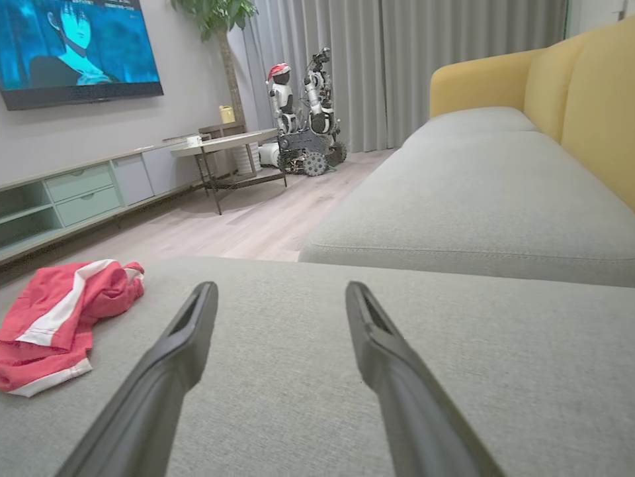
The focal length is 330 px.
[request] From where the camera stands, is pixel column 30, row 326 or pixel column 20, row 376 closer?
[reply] pixel column 20, row 376
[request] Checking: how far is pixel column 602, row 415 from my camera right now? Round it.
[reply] 8 inches
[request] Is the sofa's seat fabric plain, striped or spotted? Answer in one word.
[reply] Plain
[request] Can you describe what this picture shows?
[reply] A gripper reaches over a grey sofa seat with a crumpled red and white cloth on it, in a living room with a TV, a low cabinet, a plant and some robots by the curtains.
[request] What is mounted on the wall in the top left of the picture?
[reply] It is a television showing an animated character.
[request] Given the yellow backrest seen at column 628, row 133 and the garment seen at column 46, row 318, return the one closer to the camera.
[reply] the garment
